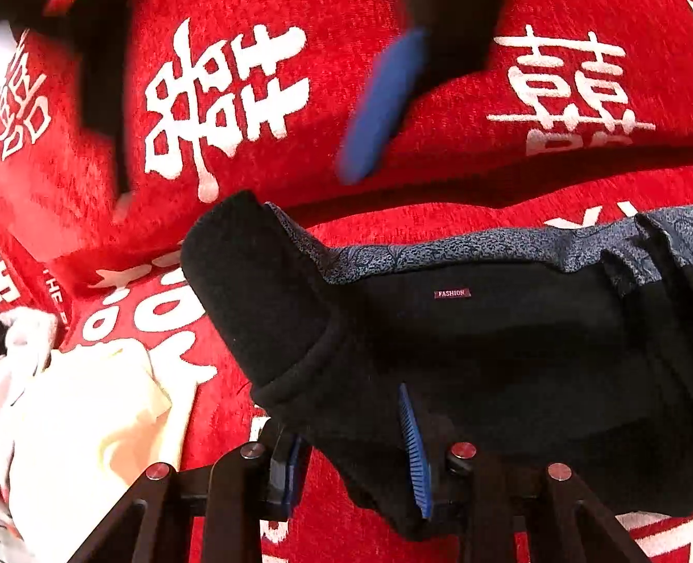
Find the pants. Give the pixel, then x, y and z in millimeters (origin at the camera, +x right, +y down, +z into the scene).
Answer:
(494,350), at (82, 37, 160)

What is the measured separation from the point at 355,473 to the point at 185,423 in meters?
0.168

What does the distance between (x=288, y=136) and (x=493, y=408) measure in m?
0.252

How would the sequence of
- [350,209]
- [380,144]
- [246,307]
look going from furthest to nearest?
[350,209] → [380,144] → [246,307]

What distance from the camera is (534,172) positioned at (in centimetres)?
26.7

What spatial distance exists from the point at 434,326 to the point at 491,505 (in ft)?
0.418

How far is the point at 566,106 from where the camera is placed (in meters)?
0.203

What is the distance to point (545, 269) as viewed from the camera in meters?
0.185

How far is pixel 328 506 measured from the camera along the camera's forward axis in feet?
0.466

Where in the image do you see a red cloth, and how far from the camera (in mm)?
[253,109], 245 mm

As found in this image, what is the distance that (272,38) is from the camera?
22.4cm

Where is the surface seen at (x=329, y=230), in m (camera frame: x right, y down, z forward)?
(-0.016, -0.049, 0.305)

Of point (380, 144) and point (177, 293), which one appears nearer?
point (380, 144)

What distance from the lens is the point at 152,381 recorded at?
22.2 cm

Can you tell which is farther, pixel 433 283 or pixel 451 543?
pixel 433 283

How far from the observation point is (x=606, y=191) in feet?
0.757

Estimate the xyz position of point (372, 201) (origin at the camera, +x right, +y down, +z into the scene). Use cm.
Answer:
(2.5, -8.0, 30.9)

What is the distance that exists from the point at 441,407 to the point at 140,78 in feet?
1.368

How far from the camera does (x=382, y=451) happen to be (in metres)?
0.093
